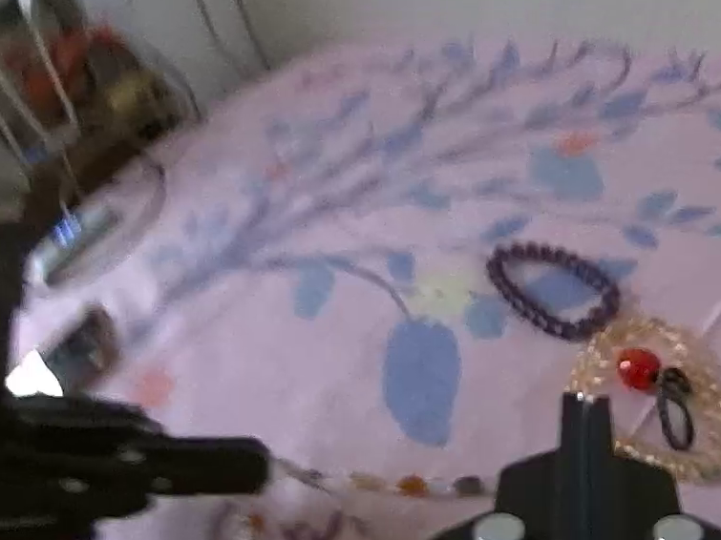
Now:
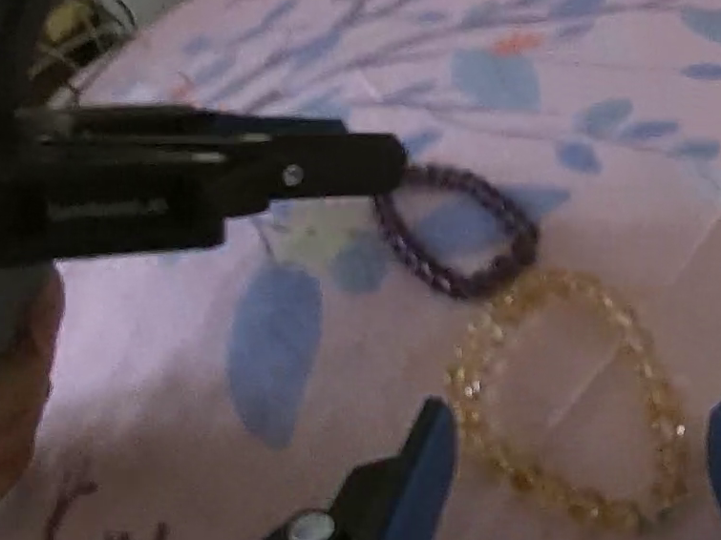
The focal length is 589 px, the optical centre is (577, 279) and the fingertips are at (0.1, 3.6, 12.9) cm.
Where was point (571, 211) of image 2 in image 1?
[639, 274]
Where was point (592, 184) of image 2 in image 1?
[652, 255]
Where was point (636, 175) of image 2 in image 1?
[683, 247]
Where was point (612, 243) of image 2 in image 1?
[670, 297]
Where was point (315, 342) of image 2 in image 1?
[456, 375]
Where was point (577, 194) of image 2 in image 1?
[642, 262]
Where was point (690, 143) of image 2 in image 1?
out of view
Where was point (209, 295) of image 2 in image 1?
[357, 343]
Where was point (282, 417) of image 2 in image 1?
[437, 430]
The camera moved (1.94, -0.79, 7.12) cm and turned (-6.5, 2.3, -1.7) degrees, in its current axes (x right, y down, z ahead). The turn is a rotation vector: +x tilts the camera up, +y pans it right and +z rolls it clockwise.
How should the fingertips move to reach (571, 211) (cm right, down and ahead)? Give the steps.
Match in image 1: (639, 274)
Lens distortion: small
Corrected for the turn = (639, 274) rotated by (6.5, -2.3, 1.7) degrees = (617, 208)
Shift in x = 617 - 571 = 46 px
Pixels from centre = 617 - 577 = 40 px
Depth = (focal length × move right - pixels from centre × move ahead) / shift = (589 × 1.94 - 40 × 7.12) / 46 = (1142.66 - 284.8) / 46 = 857.86 / 46 = 18.6 cm
Right of the camera = (x - centre x) × depth / focal length = (571 - 577) × 18.6 / 589 = -0.2 cm
Down from the camera = (y - centre y) × depth / focal length = (211 - 279) × 18.6 / 589 = -2.1 cm
From the fingertips = (right, down, depth) - fingertips = (-0.2, -2.1, 18.6) - (0.1, 3.6, 12.9) = (-0.3, -5.7, 5.7) cm
If I closed now, would that point be between the fingertips? no
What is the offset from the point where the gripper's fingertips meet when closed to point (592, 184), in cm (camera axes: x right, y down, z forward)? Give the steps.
Match in image 1: (652, 255)
Lens distortion: small
Corrected for the turn = (652, 255) rotated by (6.5, -2.3, 1.7) degrees = (630, 190)
Shift in x = 630 - 592 = 38 px
Pixels from centre = 630 - 577 = 53 px
Depth = (focal length × move right - pixels from centre × move ahead) / shift = (589 × 1.94 - 53 × 7.12) / 38 = (1142.66 - 377.36) / 38 = 765.3 / 38 = 20.1 cm
Right of the camera = (x - centre x) × depth / focal length = (592 - 577) × 20.1 / 589 = 0.5 cm
Down from the camera = (y - centre y) × depth / focal length = (184 - 279) × 20.1 / 589 = -3.2 cm
From the fingertips = (right, down, depth) - fingertips = (0.5, -3.2, 20.1) - (0.1, 3.6, 12.9) = (0.4, -6.8, 7.2) cm
If I closed now, would that point be between the fingertips? no
